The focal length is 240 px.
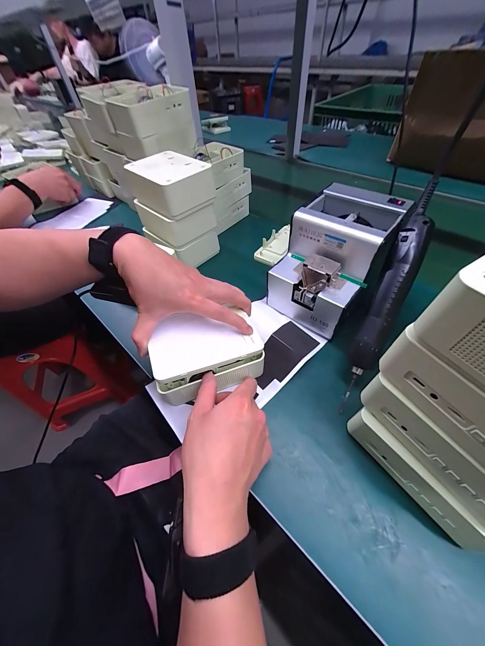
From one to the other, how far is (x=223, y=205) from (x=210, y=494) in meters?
0.535

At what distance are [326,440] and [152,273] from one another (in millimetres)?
283

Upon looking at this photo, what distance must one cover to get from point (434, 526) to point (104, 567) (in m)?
0.331

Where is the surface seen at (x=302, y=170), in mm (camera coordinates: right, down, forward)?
(220, -559, 860)

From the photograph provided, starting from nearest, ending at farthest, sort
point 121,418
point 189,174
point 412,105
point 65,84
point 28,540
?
point 28,540, point 189,174, point 121,418, point 412,105, point 65,84

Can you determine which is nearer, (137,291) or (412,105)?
(137,291)

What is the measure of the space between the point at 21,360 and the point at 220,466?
898 millimetres

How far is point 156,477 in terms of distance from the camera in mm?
335

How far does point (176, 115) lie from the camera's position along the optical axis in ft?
1.541

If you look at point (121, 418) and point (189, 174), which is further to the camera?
point (121, 418)

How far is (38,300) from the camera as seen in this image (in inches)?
11.45

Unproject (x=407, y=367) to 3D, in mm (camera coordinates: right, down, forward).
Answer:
(130, 35, 186)

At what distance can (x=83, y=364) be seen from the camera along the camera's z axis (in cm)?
86.8

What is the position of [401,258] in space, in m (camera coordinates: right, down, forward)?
(0.191, -0.078, 0.282)

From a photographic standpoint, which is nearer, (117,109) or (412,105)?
(117,109)

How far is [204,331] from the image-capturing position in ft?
1.014

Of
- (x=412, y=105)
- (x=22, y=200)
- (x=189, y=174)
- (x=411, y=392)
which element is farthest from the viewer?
(x=412, y=105)

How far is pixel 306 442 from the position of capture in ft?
0.943

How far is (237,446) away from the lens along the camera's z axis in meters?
0.208

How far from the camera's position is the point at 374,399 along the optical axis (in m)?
0.232

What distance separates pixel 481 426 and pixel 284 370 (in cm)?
20.5

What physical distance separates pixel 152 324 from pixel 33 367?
79.6 centimetres

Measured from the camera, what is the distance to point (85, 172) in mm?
737
